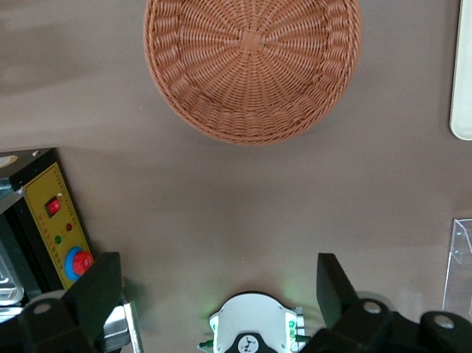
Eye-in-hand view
how far forward along the gripper's axis is the basket near <253, 35> relative to the finger tips
In mm, please.
=> 355
If I want the fingers aimed exactly at the basket near <253, 35>, how do I shift them without going forward, in mm?
=> 24 right; 165 up
